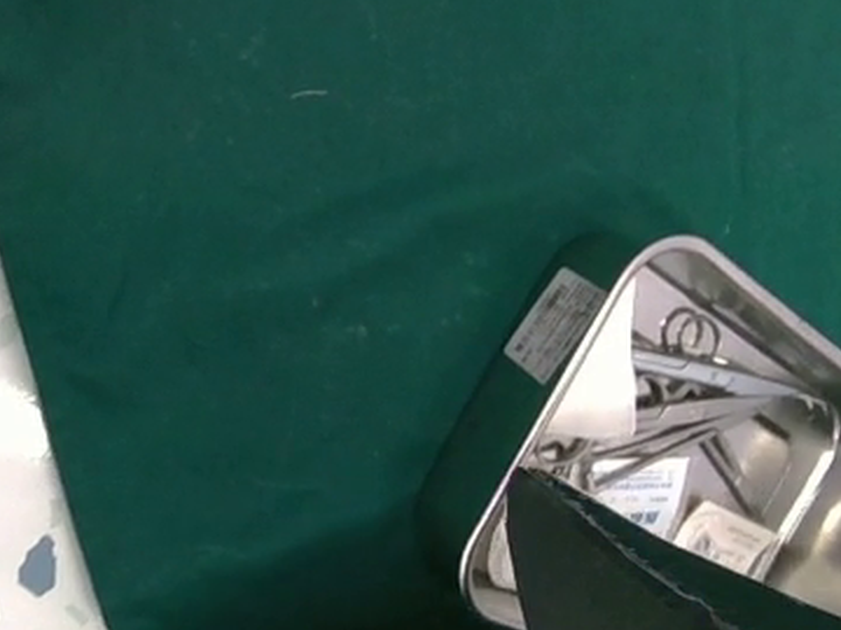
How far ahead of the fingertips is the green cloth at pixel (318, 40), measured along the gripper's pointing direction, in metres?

approx. 0.185 m

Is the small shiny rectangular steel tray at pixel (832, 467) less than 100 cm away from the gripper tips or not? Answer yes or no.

yes

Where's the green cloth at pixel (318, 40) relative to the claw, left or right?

right

